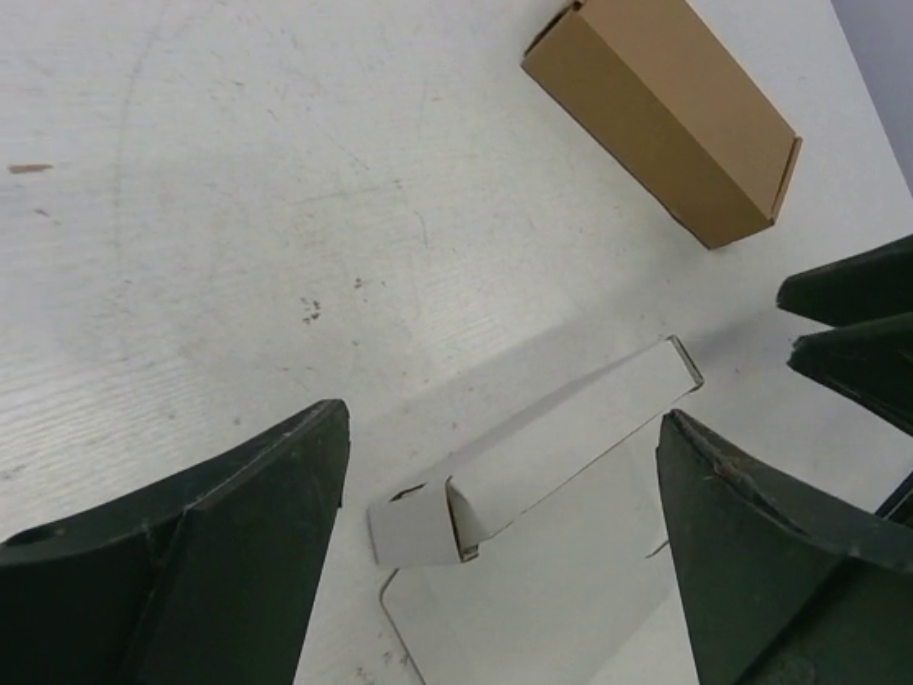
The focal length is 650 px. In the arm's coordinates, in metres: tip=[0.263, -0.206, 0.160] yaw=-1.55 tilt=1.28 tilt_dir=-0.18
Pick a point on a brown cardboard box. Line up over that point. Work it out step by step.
Brown cardboard box: at (629, 59)
Spot straight below the gripper: (314, 480)
Offset right in the image: about 0.130 m
Offset up in the image: about 0.236 m
Image right, in the arm's axes = (cos(yaw), sin(yaw)) = (cos(-1.55), sin(-1.55)) = (0.021, -1.000)
Image up, in the arm's axes = (-sin(yaw), cos(yaw)) = (1.000, 0.021)
Move = offset right * image right + offset up * image up = 0.130 * (0.021, -1.000) + 0.236 * (1.000, 0.021) = (0.239, -0.125) m
New position = tip + move = (0.263, -0.206) + (0.239, -0.125) = (0.502, -0.331) m
Distance to move = sqrt(0.239^2 + (-0.125)^2) = 0.270 m
Lined up already (within 0.02 m)? 0.270 >= 0.02, so no
